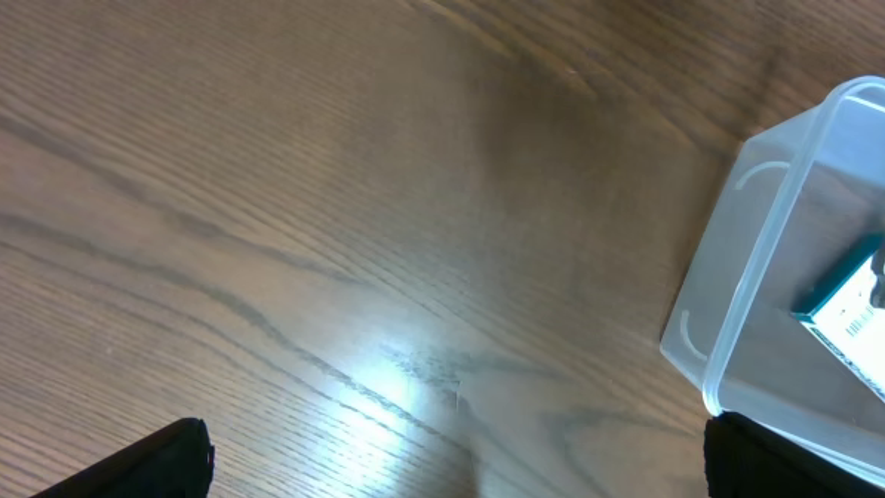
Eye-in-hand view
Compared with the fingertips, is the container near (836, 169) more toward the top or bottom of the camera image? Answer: Top.
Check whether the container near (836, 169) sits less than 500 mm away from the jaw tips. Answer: Yes.
